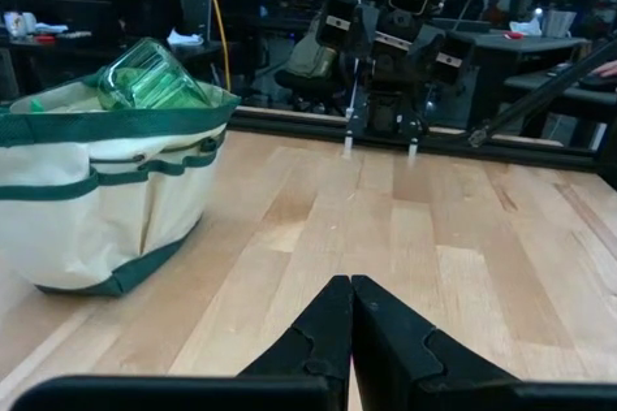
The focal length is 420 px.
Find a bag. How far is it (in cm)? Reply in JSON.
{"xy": [83, 178], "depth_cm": 28.0}
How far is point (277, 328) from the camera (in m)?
0.314
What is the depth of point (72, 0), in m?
2.148
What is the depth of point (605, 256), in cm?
43.9
